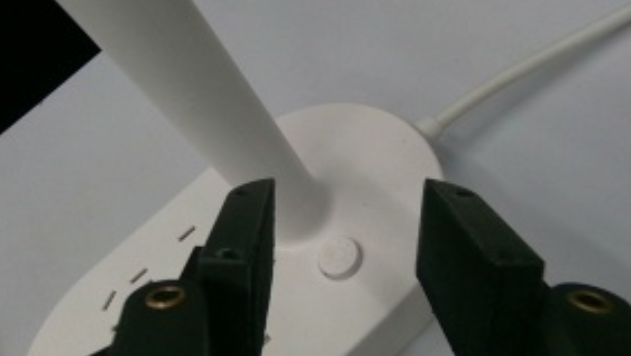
Question: What's the distance from my viewpoint to the stem located at column 171, row 57? Tell me briefly. If it isn't there, say "unknown".
Answer: Roughly 10.2 centimetres.

Question: Range to the spot at pixel column 623, row 272? Tell me briefly.
Answer: The depth is 15.1 centimetres.

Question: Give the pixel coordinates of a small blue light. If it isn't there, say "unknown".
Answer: unknown

